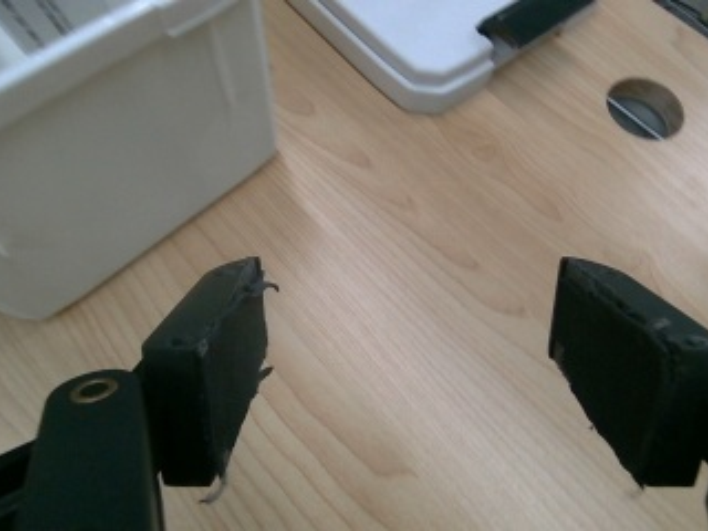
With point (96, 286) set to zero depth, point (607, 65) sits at 6.4 centimeters.
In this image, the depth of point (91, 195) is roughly 19.0 centimeters.
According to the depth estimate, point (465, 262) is 25.3 centimeters from the camera.
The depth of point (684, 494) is 21.3 centimeters.
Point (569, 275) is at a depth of 9.1 centimeters.
